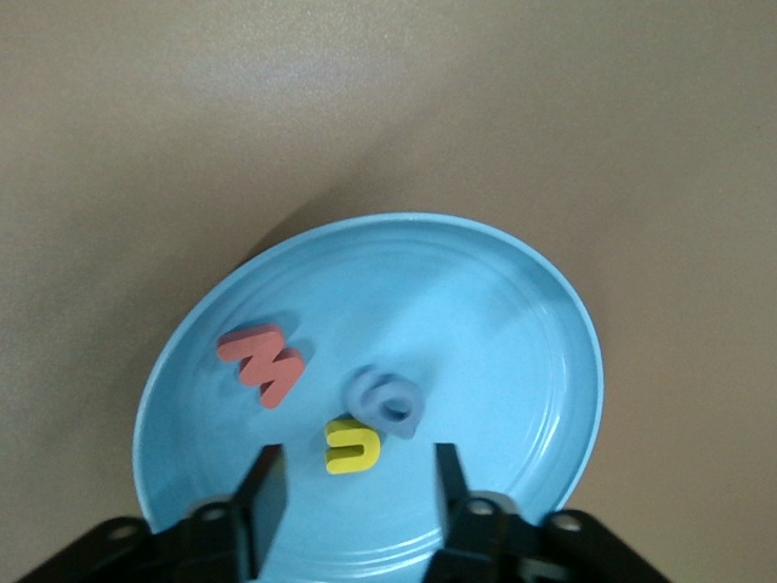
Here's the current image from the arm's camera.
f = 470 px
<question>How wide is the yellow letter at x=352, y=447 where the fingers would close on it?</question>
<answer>0.9 in</answer>
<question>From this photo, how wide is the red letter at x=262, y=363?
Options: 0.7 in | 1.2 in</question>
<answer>1.2 in</answer>
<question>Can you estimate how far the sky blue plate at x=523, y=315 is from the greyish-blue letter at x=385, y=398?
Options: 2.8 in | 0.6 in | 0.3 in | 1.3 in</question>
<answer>2.8 in</answer>
